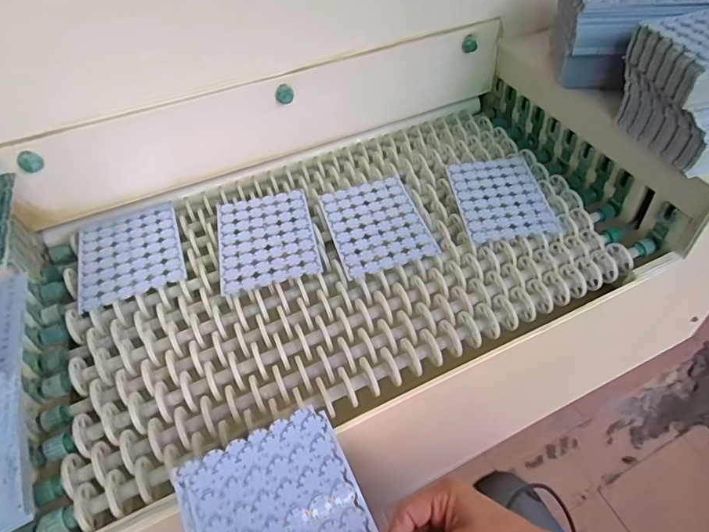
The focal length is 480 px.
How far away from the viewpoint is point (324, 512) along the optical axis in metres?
0.37

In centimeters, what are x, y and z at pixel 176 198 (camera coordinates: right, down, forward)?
(-24.8, -9.7, 69.9)

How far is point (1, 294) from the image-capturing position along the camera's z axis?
0.43m

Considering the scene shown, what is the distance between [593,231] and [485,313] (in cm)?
18.8

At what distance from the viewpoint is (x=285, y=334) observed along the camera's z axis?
533 mm

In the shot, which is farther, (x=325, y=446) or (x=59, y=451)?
(x=59, y=451)

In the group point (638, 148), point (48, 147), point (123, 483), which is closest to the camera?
point (123, 483)

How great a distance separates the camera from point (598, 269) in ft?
1.79

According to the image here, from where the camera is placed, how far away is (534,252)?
22.51 inches

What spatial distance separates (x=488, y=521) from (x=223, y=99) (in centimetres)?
60.0

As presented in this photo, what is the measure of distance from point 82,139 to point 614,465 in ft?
4.55

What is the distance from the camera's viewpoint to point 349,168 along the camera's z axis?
70.9 cm

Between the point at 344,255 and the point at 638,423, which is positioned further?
the point at 638,423

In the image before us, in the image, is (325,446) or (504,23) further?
(504,23)

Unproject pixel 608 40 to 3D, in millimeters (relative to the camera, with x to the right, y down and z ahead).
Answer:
(299, -266, 521)

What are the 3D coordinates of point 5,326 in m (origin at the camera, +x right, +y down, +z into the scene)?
(-0.272, 0.046, 0.408)

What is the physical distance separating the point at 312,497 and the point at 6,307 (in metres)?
0.29

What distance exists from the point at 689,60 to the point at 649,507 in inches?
45.86

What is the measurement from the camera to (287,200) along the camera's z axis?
2.141ft

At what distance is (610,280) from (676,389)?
1087 millimetres

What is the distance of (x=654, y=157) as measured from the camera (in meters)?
0.51

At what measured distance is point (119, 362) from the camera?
1.730 feet

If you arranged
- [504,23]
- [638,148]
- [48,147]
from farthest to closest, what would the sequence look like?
[504,23] → [48,147] → [638,148]
